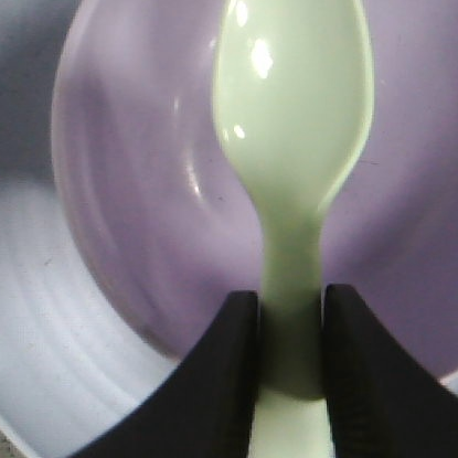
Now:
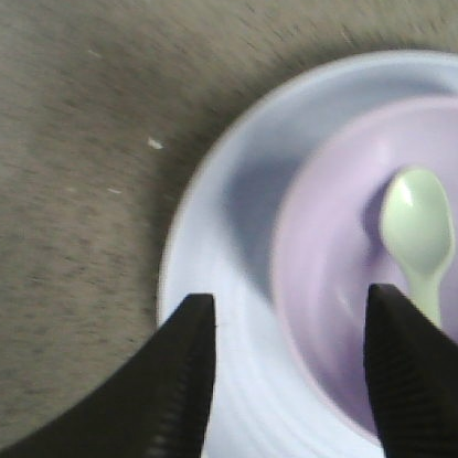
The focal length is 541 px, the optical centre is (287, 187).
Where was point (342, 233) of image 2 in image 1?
[189, 104]
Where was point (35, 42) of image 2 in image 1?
out of view
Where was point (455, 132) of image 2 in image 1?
out of view
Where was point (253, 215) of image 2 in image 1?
[46, 97]
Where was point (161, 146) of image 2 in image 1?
out of view
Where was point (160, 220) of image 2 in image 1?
out of view
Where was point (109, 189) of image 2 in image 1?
out of view
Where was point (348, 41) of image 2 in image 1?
out of view
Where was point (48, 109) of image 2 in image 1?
out of view
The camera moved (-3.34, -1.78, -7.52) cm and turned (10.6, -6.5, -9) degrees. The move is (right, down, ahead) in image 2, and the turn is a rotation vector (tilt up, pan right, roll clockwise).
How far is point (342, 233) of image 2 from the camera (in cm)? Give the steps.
Match in image 1: (189, 104)
Lens distortion: small
With the camera's turn undone = (189, 104) rotated by (-10.6, 6.5, 9) degrees = (258, 196)
Disparity in x = 258 - 342 = -84 px
Pixels from centre = 258 - 287 = -29 px
Depth = (focal length * move right - pixels from centre * move ahead) / disparity = (541 * (-3.34) - (-29) * (-7.52)) / (-84) = (-1806.94 - 218.08) / (-84) = -2025.02 / (-84) = 24.1 cm
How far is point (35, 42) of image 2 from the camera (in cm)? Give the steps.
Match in image 1: out of view, so can't triangulate
Depth by eye: about 26.4 cm
